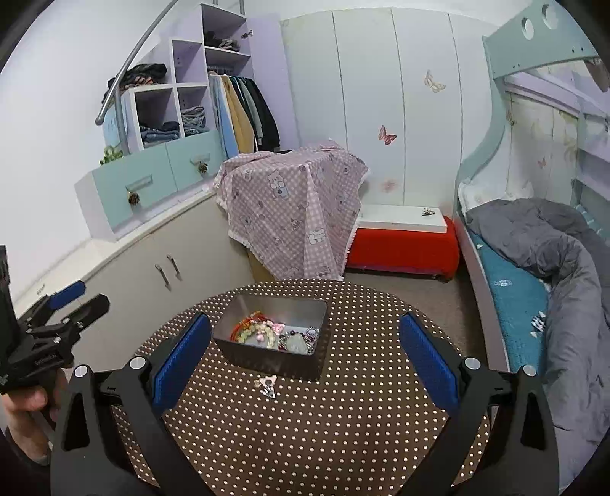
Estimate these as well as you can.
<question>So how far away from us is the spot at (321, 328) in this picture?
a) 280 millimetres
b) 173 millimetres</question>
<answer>a</answer>
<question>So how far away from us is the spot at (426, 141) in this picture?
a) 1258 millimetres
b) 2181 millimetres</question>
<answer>a</answer>
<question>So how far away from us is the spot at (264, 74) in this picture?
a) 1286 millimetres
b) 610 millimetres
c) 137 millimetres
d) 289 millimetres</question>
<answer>a</answer>
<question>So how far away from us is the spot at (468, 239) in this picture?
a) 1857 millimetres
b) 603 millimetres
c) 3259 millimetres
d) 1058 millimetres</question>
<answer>d</answer>
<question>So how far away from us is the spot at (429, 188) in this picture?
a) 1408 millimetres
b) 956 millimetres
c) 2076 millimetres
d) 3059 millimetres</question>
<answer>a</answer>
